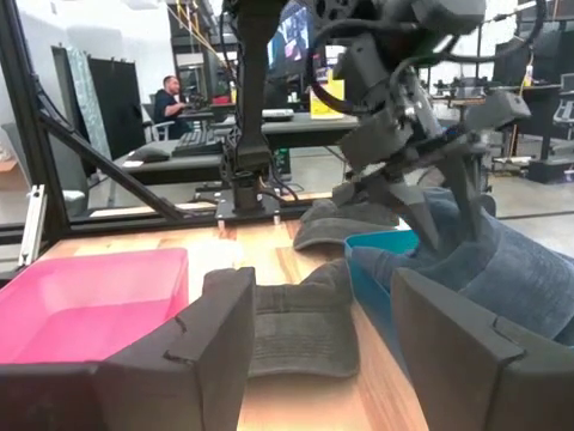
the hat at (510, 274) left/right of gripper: right
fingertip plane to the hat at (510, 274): 20.0 cm
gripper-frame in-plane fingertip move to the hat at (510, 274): 18.0 cm to the right; 10.8 cm down
